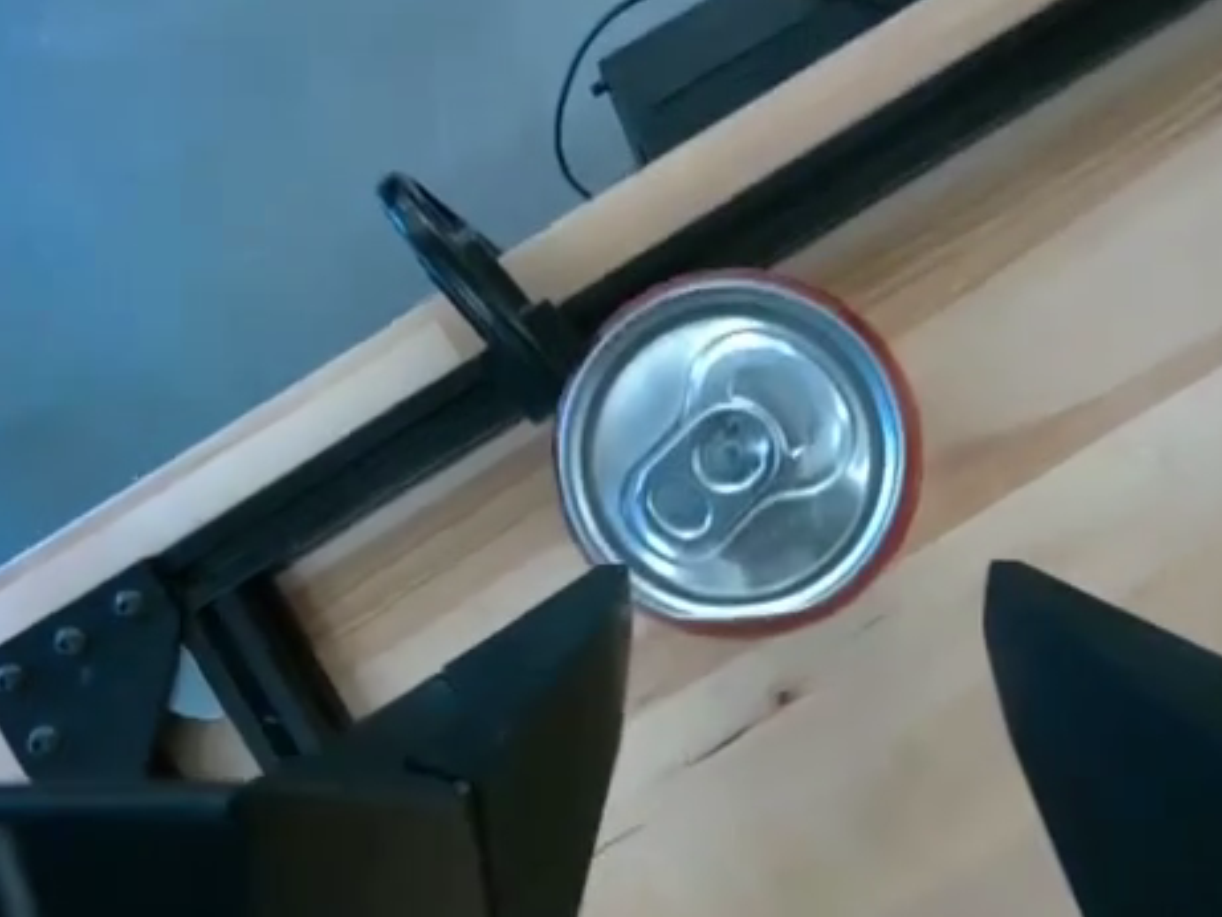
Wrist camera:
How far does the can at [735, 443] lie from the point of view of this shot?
13.5 centimeters
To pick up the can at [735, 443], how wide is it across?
5.7 centimeters
